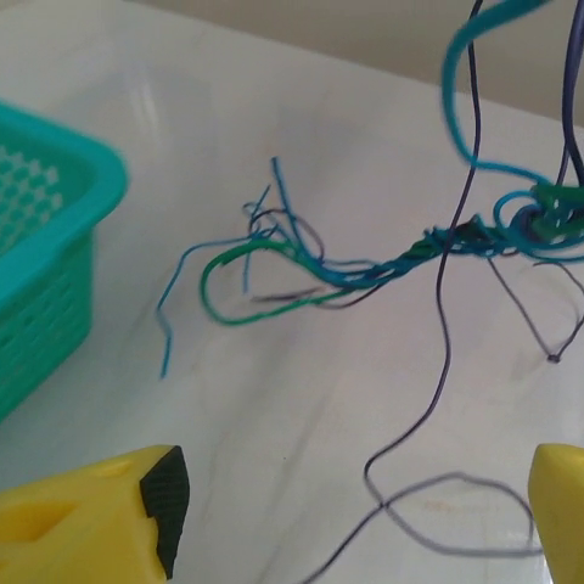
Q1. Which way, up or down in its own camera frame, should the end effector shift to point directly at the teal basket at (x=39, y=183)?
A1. up

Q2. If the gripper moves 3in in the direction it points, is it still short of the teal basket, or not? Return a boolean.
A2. true

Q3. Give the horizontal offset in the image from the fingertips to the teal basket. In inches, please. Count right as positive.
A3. -6.0

